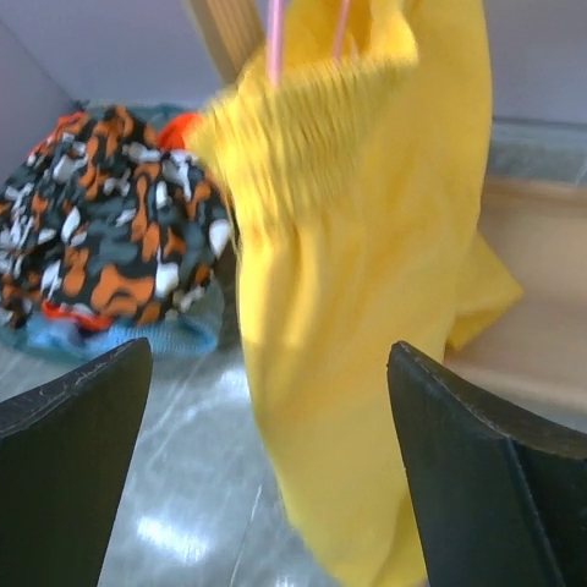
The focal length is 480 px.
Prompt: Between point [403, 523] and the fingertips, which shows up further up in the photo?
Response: The fingertips.

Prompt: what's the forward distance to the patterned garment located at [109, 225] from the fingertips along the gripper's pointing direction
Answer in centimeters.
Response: 30.7 cm.

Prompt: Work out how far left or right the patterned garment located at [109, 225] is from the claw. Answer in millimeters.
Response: 187 mm left.

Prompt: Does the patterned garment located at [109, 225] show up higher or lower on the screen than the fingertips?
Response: Higher.

